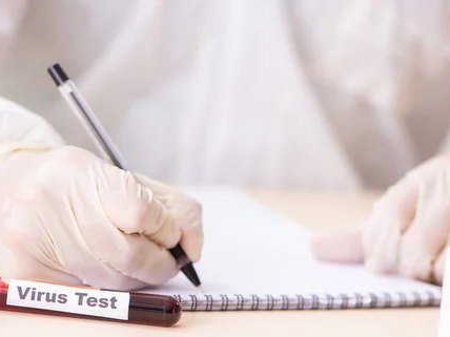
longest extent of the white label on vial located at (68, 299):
0.06 m
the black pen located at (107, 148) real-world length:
0.15 m
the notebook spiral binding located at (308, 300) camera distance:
0.68 m
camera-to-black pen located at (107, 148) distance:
0.69 m
